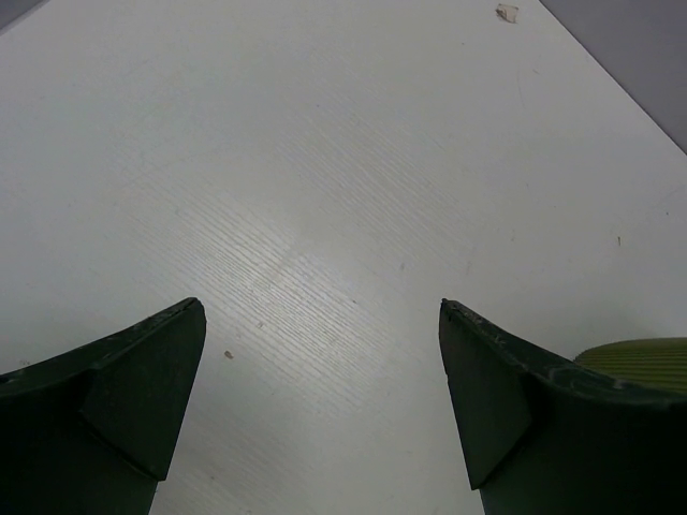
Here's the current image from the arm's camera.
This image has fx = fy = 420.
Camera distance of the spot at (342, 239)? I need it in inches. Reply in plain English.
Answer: I'd estimate 13.1 inches.
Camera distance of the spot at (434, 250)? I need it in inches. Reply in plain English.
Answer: I'd estimate 14.1 inches.
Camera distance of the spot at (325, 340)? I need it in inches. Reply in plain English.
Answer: I'd estimate 12.4 inches.
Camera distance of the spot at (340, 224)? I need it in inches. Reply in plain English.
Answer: I'd estimate 13.2 inches.
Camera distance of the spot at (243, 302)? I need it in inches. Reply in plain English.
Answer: I'd estimate 11.8 inches.
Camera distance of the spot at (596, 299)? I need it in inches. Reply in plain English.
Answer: I'd estimate 16.2 inches.
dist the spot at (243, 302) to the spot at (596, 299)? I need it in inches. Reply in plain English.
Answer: Best guess: 13.4 inches.
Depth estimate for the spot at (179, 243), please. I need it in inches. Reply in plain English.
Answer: The camera is 11.5 inches from the spot at (179, 243).
